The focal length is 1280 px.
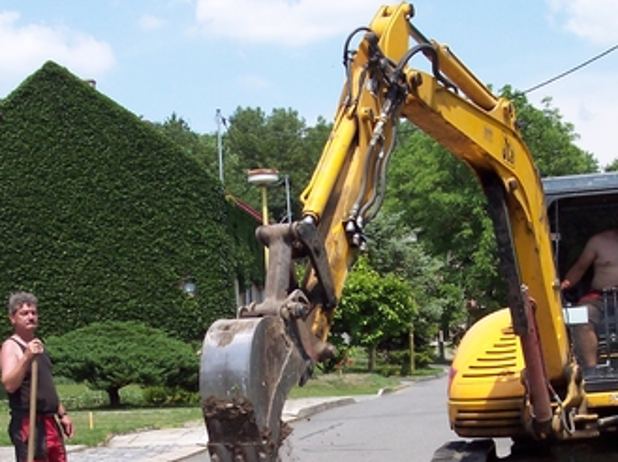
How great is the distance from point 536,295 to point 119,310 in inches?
1352

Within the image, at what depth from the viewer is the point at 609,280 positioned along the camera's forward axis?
10581 mm

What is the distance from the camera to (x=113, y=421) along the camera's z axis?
22119mm

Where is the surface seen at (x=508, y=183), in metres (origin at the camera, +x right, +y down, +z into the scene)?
(1.34, -0.32, 8.74)

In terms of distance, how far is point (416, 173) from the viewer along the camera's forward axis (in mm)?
70863

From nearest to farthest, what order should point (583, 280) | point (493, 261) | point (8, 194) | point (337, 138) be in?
point (337, 138), point (583, 280), point (8, 194), point (493, 261)

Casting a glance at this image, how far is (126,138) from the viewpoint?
43.1 meters

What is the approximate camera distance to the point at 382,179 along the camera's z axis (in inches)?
274

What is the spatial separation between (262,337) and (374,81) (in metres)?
2.15

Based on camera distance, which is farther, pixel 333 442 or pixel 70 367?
pixel 70 367

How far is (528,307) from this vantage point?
29.1 feet

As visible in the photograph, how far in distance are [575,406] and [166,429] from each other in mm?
11989

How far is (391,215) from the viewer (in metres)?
63.5

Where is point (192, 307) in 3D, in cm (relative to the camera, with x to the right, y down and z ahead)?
(-397, 259, 4361)

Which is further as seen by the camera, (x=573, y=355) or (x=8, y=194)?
(x=8, y=194)

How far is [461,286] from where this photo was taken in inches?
2590

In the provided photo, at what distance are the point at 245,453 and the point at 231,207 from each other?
137 feet

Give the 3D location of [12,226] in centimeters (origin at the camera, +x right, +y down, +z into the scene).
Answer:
(-974, -16, 4199)

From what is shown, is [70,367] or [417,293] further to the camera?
[417,293]

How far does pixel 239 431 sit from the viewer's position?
531cm

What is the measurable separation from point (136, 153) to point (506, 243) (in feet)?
115

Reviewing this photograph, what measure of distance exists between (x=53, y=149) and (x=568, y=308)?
3396 centimetres

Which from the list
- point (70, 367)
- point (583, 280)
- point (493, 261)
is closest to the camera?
point (583, 280)
